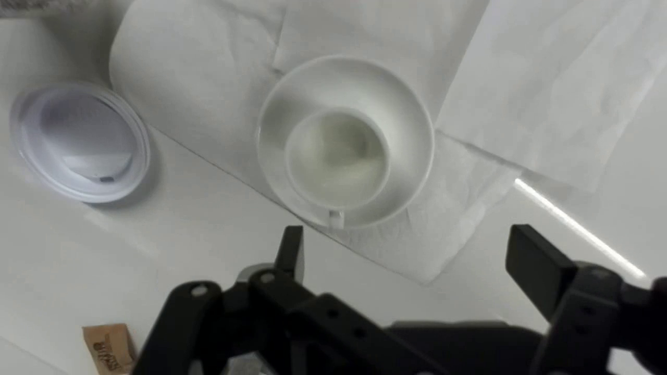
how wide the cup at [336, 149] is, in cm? 7.4 cm
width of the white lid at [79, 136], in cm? 10.5 cm
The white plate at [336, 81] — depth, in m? 0.252 m
